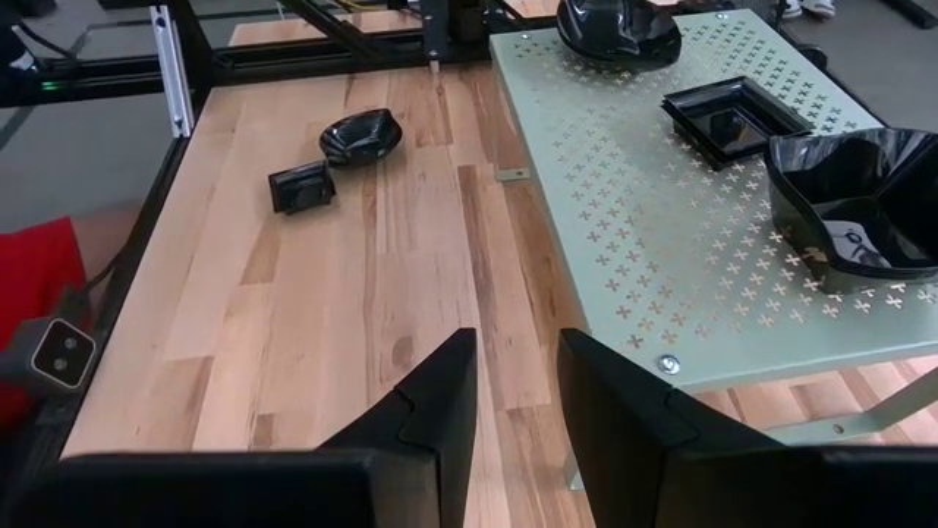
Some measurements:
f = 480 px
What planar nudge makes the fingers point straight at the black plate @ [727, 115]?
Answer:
14.4 centimetres to the right and 4.0 centimetres up
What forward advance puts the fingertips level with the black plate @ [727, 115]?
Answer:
~21.0 centimetres
